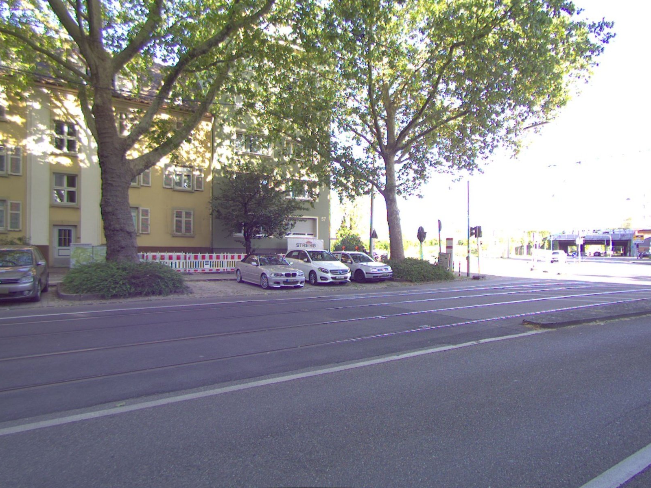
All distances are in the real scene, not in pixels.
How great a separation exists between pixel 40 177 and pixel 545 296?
25.1 metres

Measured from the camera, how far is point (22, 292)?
10.8 meters

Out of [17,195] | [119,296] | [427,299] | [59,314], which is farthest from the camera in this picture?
[17,195]

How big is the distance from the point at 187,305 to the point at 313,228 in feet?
75.9

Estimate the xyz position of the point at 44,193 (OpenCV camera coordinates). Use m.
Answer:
(-15.88, -2.75, 22.05)

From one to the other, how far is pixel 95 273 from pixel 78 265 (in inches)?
54.6

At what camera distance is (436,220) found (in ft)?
72.9

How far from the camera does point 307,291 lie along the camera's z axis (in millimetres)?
13840

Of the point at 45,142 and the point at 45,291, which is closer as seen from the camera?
the point at 45,291

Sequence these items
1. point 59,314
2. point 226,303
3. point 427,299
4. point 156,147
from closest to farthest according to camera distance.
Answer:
point 59,314 < point 226,303 < point 427,299 < point 156,147

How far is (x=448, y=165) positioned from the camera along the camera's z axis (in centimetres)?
2680

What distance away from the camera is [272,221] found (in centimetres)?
2615

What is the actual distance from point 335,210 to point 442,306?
55146mm

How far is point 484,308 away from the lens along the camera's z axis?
9.56 metres

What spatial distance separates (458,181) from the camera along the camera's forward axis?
30900 mm

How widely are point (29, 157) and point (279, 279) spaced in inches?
666

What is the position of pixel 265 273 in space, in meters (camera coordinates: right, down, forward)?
(-2.38, 1.12, 15.70)

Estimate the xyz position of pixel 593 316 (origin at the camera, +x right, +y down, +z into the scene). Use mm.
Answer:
(5608, 1457, 8584)

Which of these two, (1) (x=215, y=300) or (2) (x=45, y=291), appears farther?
(2) (x=45, y=291)

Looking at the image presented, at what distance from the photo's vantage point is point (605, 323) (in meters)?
8.10

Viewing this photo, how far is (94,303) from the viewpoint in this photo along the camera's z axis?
997 centimetres

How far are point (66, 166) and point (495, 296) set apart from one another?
23.5 meters

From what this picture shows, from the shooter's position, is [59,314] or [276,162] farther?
[276,162]
